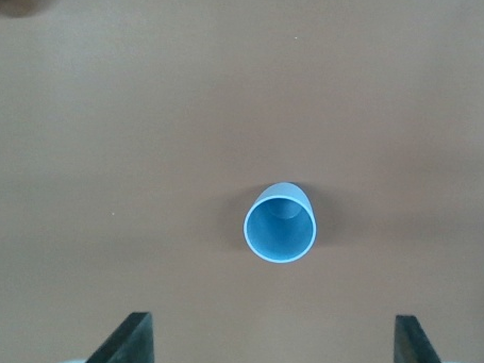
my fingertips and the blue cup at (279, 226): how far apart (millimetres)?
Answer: Approx. 371 millimetres
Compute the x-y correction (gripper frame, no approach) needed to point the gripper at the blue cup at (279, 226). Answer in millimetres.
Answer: Left 19 millimetres; down 49 millimetres
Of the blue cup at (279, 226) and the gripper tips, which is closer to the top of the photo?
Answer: The blue cup at (279, 226)
